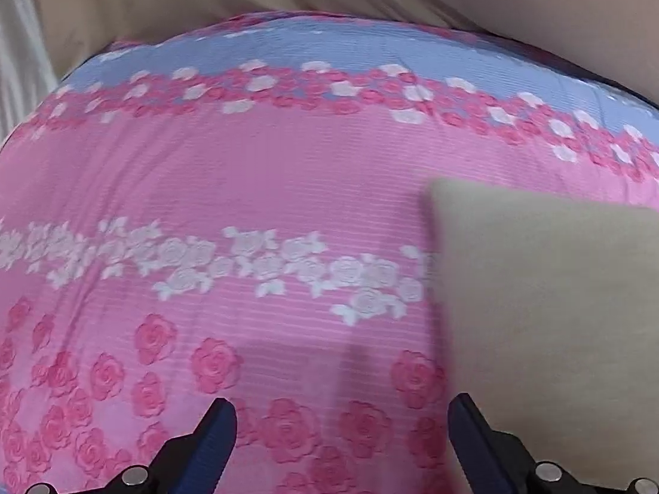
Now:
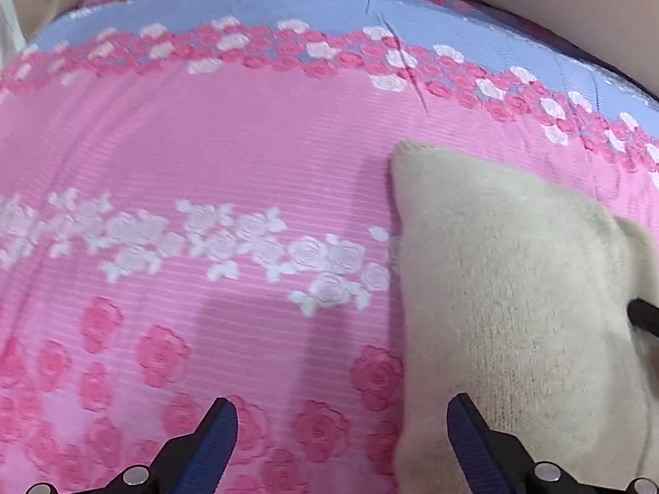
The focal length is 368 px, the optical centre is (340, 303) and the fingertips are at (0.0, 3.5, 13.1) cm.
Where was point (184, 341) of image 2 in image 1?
[235, 351]
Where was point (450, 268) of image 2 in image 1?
[482, 281]
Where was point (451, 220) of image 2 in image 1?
[480, 239]
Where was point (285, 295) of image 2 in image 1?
[328, 308]
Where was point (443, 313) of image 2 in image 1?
[478, 321]
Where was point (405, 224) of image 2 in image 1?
[438, 244]
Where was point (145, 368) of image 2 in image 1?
[199, 376]
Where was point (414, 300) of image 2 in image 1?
[451, 310]
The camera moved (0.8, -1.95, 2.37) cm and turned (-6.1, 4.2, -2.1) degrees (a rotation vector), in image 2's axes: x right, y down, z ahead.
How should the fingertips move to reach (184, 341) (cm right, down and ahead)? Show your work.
In image 1: (235, 351)
Lens distortion: small
Corrected for the turn = (235, 351) rotated by (6.1, -4.2, 2.1) degrees = (205, 308)
Shift in y = 308 - 341 = -33 px
Pixels from centre = 308 - 303 = 5 px
Depth = (focal length * move down - pixels from centre * move ahead) / shift = (368 * (-1.95) - 5 * 2.37) / (-33) = (-717.6 - 11.85) / (-33) = -729.45 / (-33) = 22.1 cm
Right of the camera ~ -10.0 cm
Down from the camera ~ 2.4 cm
From the fingertips = (right, down, depth) - fingertips = (-10.0, 2.4, 22.1) - (0.0, 3.5, 13.1) = (-10.0, -1.1, 9.0) cm
If I closed now, would that point be between the fingertips? no
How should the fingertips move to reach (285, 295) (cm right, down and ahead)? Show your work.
In image 1: (328, 308)
Lens distortion: small
Corrected for the turn = (328, 308) rotated by (6.1, -4.2, 2.1) degrees = (301, 268)
Shift in y = 268 - 295 = -27 px
Pixels from centre = 268 - 303 = -35 px
Depth = (focal length * move down - pixels from centre * move ahead) / shift = (368 * (-1.95) - (-35) * 2.37) / (-27) = (-717.6 - (-82.95)) / (-27) = -634.65 / (-27) = 23.5 cm
Right of the camera = (x - centre x) * depth / focal length = (285 - 340) * 23.5 / 368 = -3.5 cm
Down from the camera = (y - centre y) * depth / focal length = (295 - 303) * 23.5 / 368 = -0.5 cm
From the fingertips = (right, down, depth) - fingertips = (-3.5, -0.5, 23.5) - (0.0, 3.5, 13.1) = (-3.5, -4.0, 10.4) cm
If I closed now, would that point be between the fingertips? no
